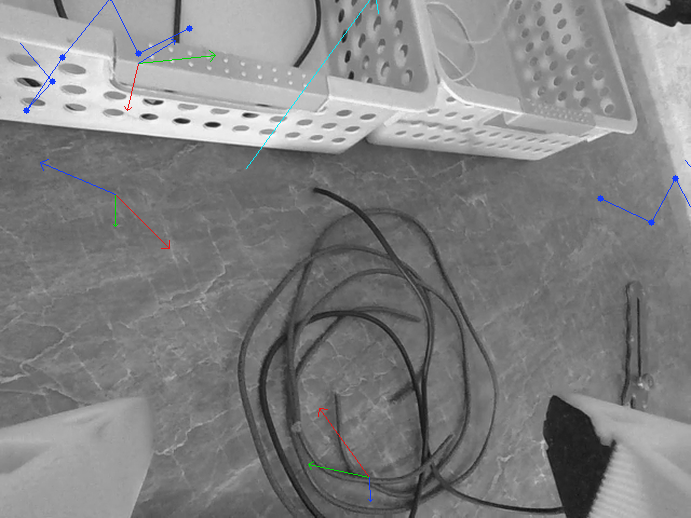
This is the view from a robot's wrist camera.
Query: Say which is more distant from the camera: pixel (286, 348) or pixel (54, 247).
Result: Pixel (286, 348).
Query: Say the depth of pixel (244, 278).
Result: 8.9 inches.
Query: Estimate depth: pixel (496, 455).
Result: 11.3 inches.
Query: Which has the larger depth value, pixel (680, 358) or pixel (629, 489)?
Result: Pixel (680, 358).
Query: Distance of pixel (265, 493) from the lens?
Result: 8.2 inches.
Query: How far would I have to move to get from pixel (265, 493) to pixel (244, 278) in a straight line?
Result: 4.2 inches.
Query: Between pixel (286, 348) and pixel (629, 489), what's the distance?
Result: 7.1 inches.
